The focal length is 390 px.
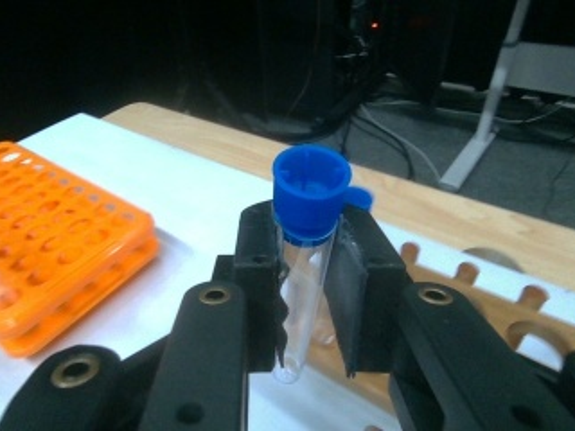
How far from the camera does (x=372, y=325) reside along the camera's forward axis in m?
0.078

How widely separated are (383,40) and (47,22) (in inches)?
56.73

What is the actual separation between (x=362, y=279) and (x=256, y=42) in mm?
1492

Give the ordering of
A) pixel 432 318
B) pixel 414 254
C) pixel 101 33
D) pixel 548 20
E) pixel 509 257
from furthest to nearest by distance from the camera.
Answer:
pixel 548 20, pixel 101 33, pixel 509 257, pixel 414 254, pixel 432 318

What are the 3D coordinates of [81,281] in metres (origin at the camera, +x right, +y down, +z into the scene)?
(-0.135, 0.043, 0.248)

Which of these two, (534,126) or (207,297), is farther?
(534,126)

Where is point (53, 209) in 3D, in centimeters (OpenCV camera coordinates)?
(-19.2, -0.5, 30.7)

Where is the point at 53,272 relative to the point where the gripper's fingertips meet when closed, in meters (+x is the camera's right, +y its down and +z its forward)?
(-0.156, 0.031, 0.134)

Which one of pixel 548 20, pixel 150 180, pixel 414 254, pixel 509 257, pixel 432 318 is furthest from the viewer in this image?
pixel 548 20

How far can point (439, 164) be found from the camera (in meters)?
1.517

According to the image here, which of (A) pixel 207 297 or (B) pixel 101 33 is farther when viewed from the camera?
(B) pixel 101 33

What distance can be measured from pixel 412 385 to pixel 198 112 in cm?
163.3

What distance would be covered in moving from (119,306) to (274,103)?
1.409 meters

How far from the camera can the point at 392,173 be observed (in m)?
1.493

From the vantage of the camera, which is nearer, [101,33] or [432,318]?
[432,318]

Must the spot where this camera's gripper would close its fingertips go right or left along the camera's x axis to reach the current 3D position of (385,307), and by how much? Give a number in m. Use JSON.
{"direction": "right", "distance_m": 0.017}

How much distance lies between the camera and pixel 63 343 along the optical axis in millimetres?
260

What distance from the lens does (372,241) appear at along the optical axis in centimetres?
8.3

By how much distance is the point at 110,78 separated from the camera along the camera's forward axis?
1.293 meters

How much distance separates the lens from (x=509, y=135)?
5.373ft

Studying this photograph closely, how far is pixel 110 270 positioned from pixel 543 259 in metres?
0.343

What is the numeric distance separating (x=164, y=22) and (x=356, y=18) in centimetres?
88.6

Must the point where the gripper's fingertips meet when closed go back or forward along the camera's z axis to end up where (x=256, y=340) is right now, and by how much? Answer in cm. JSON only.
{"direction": "back", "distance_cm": 3.1}

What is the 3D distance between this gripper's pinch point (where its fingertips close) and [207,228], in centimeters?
24.5

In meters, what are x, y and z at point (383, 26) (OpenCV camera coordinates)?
(0.456, -0.905, 1.886)

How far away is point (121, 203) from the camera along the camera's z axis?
298 millimetres

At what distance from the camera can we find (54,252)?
0.260 meters
